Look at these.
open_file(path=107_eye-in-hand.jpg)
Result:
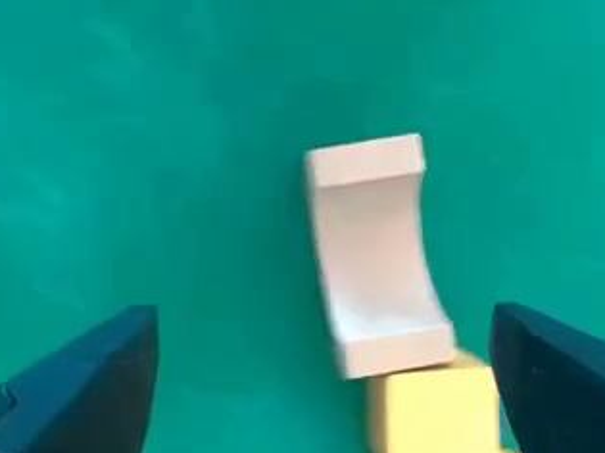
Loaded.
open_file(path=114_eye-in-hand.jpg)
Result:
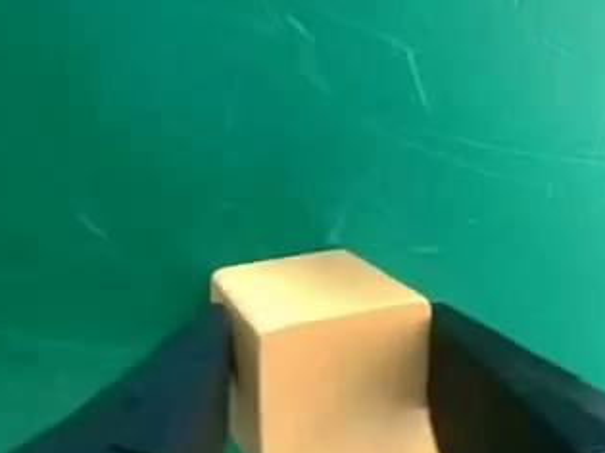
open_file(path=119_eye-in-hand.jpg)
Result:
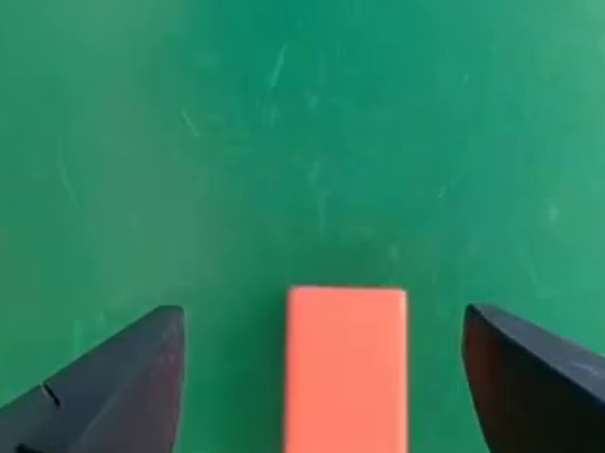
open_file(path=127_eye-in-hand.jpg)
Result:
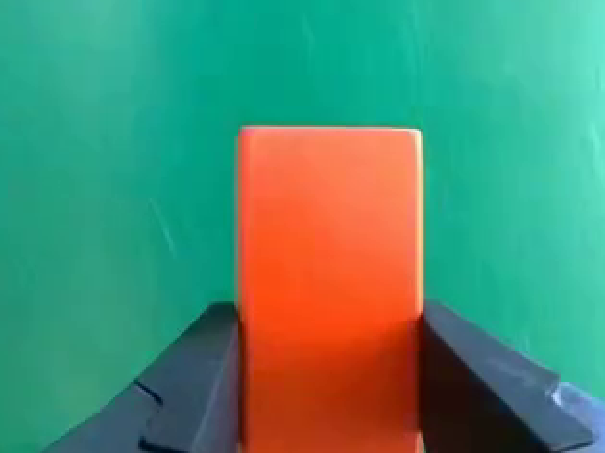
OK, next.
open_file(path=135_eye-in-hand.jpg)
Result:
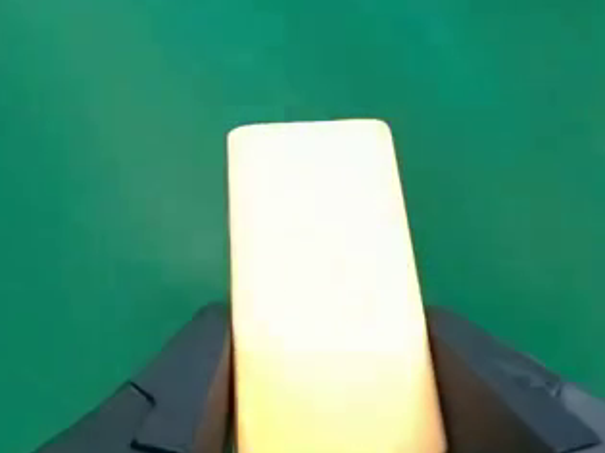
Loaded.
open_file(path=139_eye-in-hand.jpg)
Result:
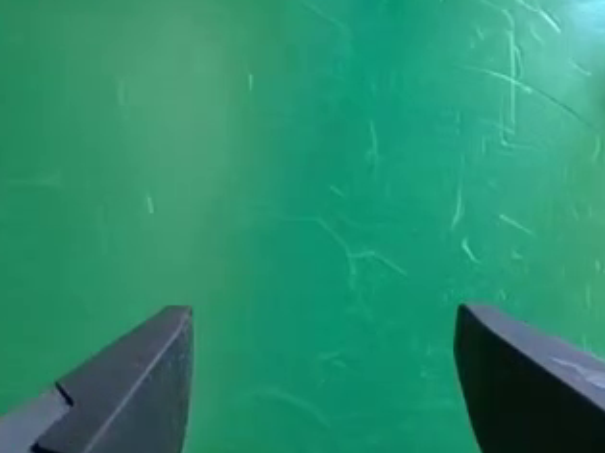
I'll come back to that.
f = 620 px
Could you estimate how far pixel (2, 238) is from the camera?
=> about 20.8 centimeters
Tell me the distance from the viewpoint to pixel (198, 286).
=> about 21.0 centimeters
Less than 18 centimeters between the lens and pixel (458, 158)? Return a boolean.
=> false
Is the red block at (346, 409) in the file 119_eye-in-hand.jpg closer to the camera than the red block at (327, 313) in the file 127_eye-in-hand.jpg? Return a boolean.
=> false
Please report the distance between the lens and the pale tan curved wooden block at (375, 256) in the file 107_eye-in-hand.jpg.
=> about 17.9 centimeters
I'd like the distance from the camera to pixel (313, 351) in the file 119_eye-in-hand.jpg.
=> about 15.3 centimeters
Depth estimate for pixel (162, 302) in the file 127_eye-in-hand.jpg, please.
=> about 15.7 centimeters
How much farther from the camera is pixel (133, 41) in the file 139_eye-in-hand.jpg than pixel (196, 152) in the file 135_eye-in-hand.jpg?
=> 8.7 centimeters
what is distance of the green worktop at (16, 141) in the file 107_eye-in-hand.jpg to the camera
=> about 19.2 centimeters
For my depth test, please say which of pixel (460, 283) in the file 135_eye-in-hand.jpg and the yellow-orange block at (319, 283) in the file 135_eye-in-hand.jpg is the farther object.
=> pixel (460, 283) in the file 135_eye-in-hand.jpg
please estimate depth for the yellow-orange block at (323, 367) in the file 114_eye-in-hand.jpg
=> about 9.4 centimeters
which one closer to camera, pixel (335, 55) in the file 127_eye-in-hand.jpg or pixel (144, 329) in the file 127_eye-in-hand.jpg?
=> pixel (144, 329) in the file 127_eye-in-hand.jpg
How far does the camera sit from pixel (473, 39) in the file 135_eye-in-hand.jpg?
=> about 16.5 centimeters
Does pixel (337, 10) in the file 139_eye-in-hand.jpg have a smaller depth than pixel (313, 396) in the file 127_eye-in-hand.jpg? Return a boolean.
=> false
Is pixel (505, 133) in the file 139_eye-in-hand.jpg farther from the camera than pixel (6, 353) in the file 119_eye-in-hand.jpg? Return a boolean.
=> true
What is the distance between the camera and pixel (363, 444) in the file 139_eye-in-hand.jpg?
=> about 19.2 centimeters
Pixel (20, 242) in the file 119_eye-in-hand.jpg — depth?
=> about 16.6 centimeters
